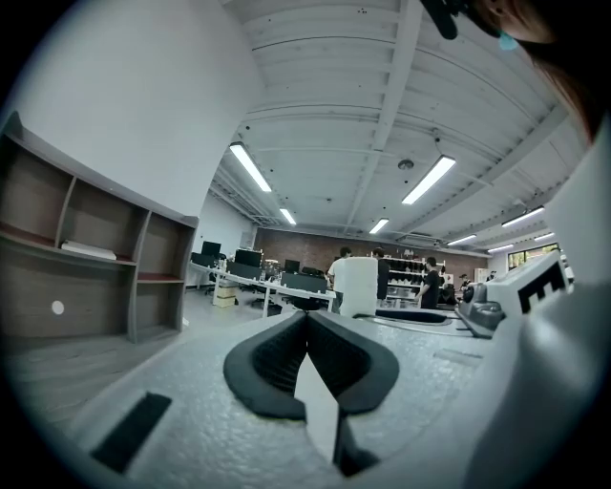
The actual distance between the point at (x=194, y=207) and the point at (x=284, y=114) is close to 5 feet.
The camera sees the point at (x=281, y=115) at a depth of 5 feet.
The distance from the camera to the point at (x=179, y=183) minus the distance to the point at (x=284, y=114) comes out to -3 feet.
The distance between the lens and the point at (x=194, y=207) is 2 feet.
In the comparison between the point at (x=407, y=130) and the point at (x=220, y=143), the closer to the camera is the point at (x=220, y=143).
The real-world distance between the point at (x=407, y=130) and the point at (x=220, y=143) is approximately 7 feet.
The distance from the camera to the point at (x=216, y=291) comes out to 9 feet.
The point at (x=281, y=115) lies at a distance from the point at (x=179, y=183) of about 5 feet.
